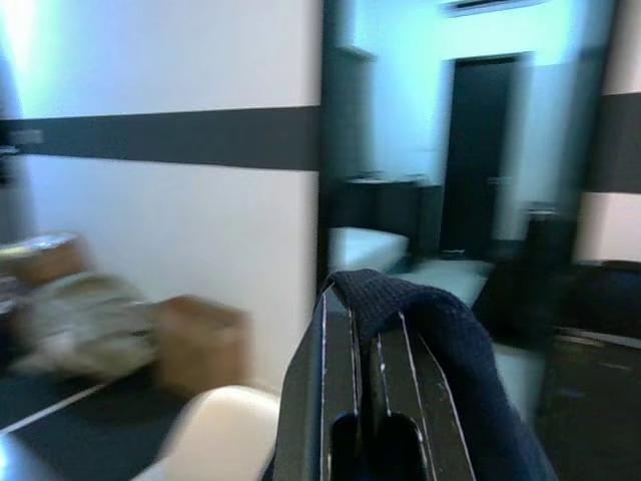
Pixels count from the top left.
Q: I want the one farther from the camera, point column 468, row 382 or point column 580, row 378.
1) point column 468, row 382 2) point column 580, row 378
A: 2) point column 580, row 378
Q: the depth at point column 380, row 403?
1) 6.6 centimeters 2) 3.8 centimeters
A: 1) 6.6 centimeters
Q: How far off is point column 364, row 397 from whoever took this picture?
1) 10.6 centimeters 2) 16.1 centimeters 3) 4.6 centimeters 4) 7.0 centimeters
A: 4) 7.0 centimeters
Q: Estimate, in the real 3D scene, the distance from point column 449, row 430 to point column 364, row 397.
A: 1.4 centimeters
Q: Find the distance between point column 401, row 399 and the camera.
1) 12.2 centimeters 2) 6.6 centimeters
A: 2) 6.6 centimeters
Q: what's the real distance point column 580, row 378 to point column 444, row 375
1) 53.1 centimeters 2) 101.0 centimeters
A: 2) 101.0 centimeters
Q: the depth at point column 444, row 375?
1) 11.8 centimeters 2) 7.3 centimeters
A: 2) 7.3 centimeters
